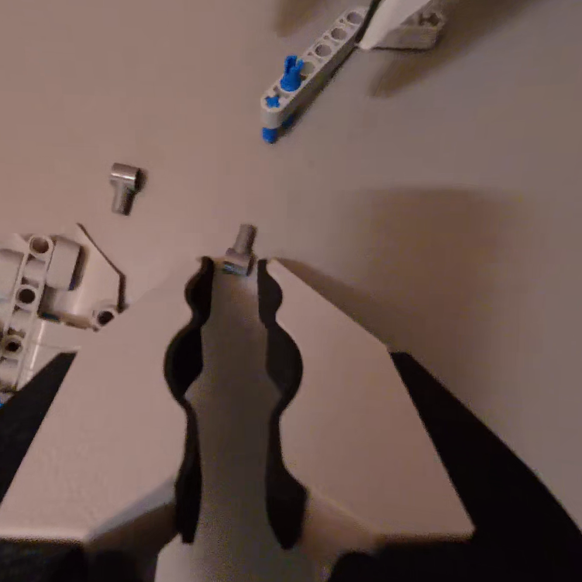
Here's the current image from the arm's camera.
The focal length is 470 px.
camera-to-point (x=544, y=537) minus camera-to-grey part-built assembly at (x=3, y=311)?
About -69 millimetres.

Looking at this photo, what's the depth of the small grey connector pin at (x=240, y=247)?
About 150 millimetres.

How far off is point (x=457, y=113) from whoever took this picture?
About 163 millimetres.

